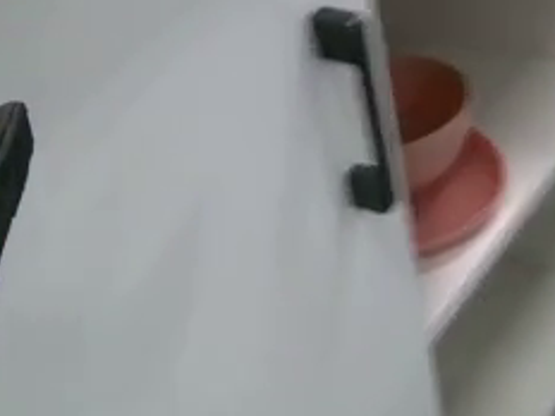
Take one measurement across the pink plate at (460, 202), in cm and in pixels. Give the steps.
Actual size ~ 5.0 cm
Opposite edges: (438, 182), (484, 224)
Size in pixels = sqrt((484 - 438)**2 + (224 - 182)**2) = 62 px
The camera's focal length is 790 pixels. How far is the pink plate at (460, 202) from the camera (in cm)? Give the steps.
Distance = focal length * actual size / size in pixels = 790 * 5.0 / 62 = 63.7 cm
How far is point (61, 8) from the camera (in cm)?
22.8
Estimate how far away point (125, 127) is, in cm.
25.9
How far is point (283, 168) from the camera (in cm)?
33.1
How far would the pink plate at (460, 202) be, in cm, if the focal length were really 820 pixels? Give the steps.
Distance = focal length * actual size / size in pixels = 820 * 5.0 / 62 = 66.1 cm
